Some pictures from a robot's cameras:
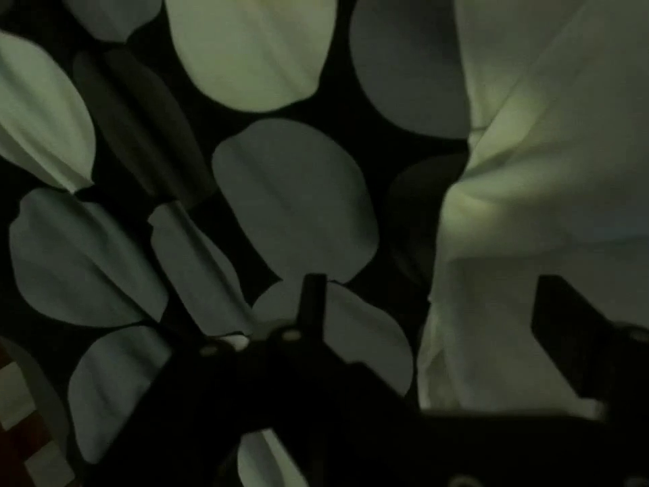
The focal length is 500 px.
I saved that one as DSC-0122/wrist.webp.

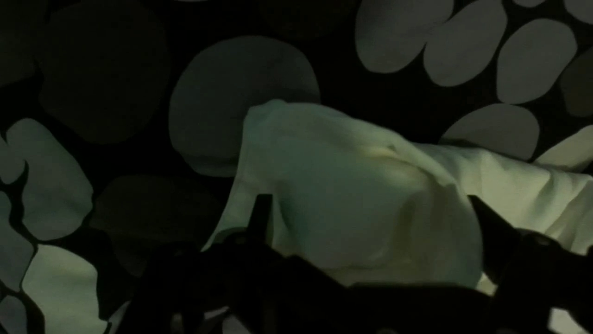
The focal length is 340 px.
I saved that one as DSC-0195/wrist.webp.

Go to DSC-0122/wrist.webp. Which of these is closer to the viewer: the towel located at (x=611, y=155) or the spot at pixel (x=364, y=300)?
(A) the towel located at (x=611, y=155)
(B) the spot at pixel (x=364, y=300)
A
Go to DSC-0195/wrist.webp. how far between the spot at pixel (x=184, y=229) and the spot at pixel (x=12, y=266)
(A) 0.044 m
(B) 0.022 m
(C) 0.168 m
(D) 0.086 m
C
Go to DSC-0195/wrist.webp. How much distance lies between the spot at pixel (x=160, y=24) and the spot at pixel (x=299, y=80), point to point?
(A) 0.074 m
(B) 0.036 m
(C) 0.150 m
A
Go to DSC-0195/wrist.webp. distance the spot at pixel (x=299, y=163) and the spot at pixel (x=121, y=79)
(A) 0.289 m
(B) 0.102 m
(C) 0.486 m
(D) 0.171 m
B
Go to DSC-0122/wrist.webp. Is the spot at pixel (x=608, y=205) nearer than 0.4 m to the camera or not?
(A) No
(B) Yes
B
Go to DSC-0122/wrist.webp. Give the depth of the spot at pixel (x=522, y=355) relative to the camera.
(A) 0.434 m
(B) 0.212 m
B
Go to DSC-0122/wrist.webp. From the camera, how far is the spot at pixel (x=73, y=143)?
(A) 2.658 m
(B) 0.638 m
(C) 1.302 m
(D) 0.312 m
D
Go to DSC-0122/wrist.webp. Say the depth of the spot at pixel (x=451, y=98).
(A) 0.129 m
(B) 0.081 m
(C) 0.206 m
C
